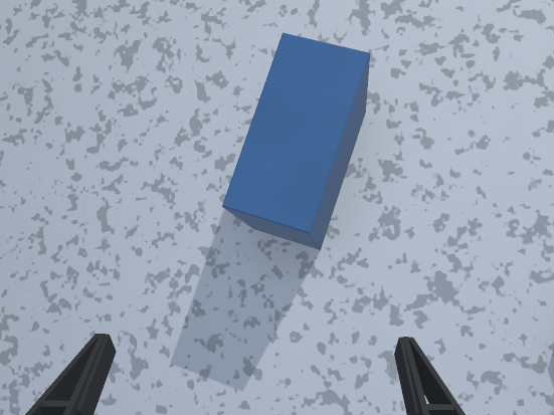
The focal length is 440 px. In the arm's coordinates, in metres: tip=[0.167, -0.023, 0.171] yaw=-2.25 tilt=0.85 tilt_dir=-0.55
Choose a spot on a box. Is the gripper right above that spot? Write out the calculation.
Box: pixel (301, 140)
Going straight down, the gripper lands at: (303, 321)
Error right in the picture ≈ 0.006 m
Error up in the picture ≈ 0.094 m
Picture right, in the arm's axes = (cos(yaw), sin(yaw)) = (cos(-2.25), sin(-2.25)) = (-0.628, -0.778)
Picture up, in the arm's axes = (-sin(yaw), cos(yaw)) = (0.778, -0.628)
Move = error right · picture right + error up · picture up = 0.006 · (-0.628, -0.778) + 0.094 · (0.778, -0.628) = (0.069, -0.064) m
Goal = tip + move = (0.167, -0.023) + (0.069, -0.064) = (0.236, -0.087) m
Length of the move = √(0.069² + (-0.064)²) = 0.094 m
Lined up (within 0.02 m)? 0.094 ≥ 0.02, so no
